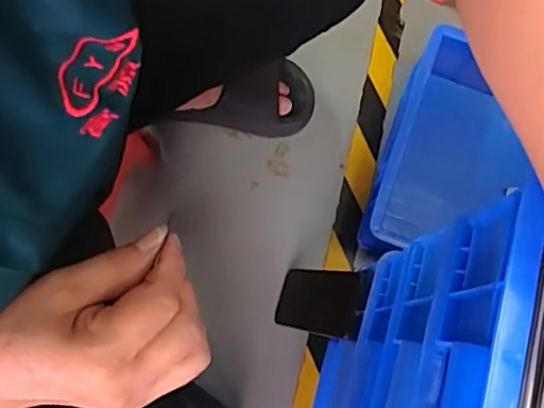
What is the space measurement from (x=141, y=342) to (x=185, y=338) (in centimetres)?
2.7

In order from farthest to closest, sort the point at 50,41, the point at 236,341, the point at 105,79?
the point at 236,341 → the point at 105,79 → the point at 50,41

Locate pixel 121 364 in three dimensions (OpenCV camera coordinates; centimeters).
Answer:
(-7.2, 7.7, 28.6)

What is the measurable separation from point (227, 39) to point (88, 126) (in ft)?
0.843

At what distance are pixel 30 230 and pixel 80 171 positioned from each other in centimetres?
4.0

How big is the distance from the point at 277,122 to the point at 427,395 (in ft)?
1.616

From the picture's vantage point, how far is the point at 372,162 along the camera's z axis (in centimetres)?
85.3

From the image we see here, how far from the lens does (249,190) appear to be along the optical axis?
81.9cm

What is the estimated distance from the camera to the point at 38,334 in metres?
0.284

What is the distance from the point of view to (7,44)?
206mm

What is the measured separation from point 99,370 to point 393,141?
22.55 inches

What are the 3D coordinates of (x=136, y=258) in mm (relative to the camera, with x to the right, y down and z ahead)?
(-71, 29, 315)

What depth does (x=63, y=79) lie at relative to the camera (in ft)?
0.833

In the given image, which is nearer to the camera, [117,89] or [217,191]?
[117,89]

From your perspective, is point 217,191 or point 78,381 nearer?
point 78,381

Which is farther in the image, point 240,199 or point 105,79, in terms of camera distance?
point 240,199

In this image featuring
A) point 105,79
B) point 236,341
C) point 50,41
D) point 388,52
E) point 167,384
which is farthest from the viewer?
point 388,52

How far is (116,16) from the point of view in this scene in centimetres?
24.3

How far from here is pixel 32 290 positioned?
0.295 m

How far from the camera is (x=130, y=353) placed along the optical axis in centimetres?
28.9

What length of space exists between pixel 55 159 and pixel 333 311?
468 mm

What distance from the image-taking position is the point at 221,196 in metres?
0.816

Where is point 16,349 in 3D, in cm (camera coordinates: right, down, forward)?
(-12.2, 6.9, 28.5)
